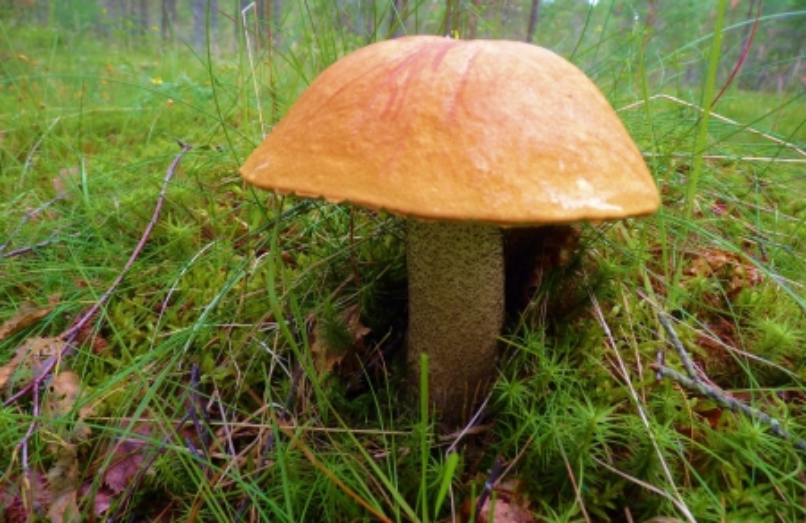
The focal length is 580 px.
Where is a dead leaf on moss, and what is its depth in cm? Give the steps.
Position in the image: (726, 269)
Endpoints: (692, 260), (762, 280)
Size in pixels = √((762 - 692)² + (280 - 260)²) = 73 px
Physical size ≈ 3.3 cm
Distance from the camera = focal length × physical size / size in pixels = 580 × 3.3 / 73 = 26.2 cm
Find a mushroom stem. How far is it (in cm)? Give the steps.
Position in the image: (454, 310)
Endpoints: (452, 222), (455, 423)
Size in pixels = √((455 - 452)² + (423 - 222)²) = 201 px
Physical size ≈ 7.3 cm
Distance from the camera = focal length × physical size / size in pixels = 580 × 7.3 / 201 = 21.1 cm
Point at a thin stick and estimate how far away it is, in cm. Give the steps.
Position in the image: (83, 323)
Endpoints: (15, 448), (187, 147)
Size in pixels = √((187 - 15)² + (448 - 147)²) = 347 px
Physical size ≈ 14.7 cm
Distance from the camera = focal length × physical size / size in pixels = 580 × 14.7 / 347 = 24.6 cm
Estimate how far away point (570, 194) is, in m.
0.141
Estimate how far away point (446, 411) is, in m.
0.225
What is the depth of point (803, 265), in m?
0.250
